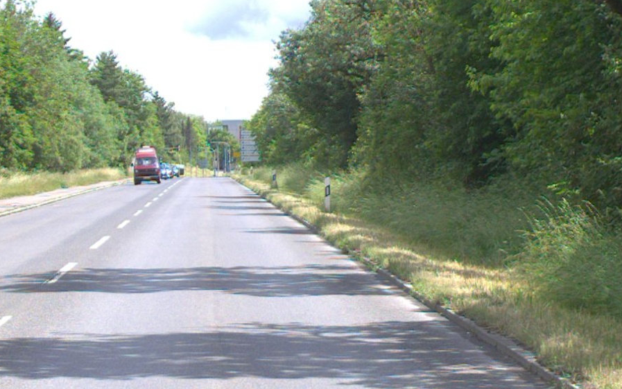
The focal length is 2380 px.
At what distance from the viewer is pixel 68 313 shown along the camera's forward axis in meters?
23.9

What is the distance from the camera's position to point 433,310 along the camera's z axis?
24332mm

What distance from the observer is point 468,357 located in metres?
18.6

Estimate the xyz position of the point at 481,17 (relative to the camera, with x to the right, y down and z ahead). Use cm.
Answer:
(360, -372, 5040)

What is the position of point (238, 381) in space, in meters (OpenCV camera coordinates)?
(-0.50, 1.27, 16.27)

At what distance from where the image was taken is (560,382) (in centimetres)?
1646

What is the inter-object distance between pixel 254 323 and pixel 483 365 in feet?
16.4

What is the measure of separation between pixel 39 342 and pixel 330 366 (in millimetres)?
3156

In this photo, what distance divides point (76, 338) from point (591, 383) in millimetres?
6391

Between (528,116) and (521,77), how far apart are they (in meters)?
8.02

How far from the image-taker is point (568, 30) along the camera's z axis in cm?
4114

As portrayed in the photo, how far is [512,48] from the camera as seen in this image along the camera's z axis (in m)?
50.6

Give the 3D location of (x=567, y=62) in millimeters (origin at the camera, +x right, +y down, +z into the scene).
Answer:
(4555, -2340, 42302)

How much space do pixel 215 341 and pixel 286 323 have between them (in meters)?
2.70

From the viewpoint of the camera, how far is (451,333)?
20.9 meters

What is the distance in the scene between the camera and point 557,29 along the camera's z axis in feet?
133

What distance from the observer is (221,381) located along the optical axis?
641 inches
